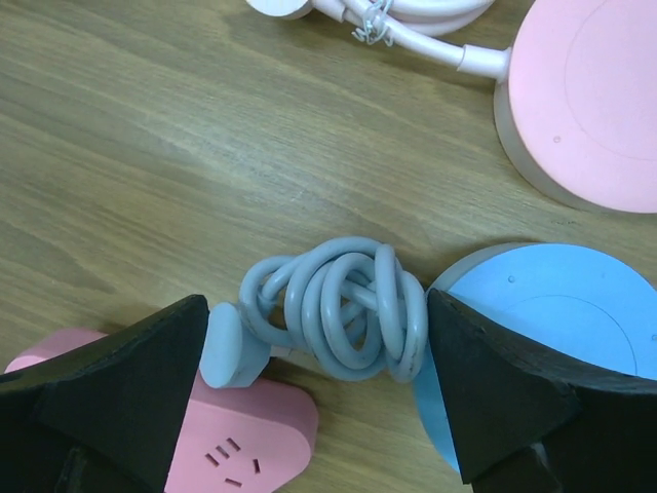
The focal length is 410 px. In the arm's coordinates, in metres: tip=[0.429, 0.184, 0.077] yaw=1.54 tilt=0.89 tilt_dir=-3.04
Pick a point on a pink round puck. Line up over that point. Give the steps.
Pink round puck: pixel (576, 102)
Going straight down, the gripper lands at: (316, 301)
Gap right in the picture ≈ 0.096 m
Gap up in the picture ≈ 0.072 m
Picture right, in the arm's axes = (cos(yaw), sin(yaw)) = (cos(1.54), sin(1.54)) = (0.031, 1.000)
Picture up, in the arm's axes = (-sin(yaw), cos(yaw)) = (-1.000, 0.031)
Move = gap right * picture right + gap up * picture up = 0.096 * (0.031, 1.000) + 0.072 * (-1.000, 0.031) = (-0.069, 0.098) m
Target = tip + move = (0.429, 0.184) + (-0.069, 0.098) = (0.360, 0.282) m
Length of the move = sqrt((-0.069)^2 + 0.098^2) = 0.120 m
Lined up already (within 0.02 m)? 0.120 >= 0.02, so no
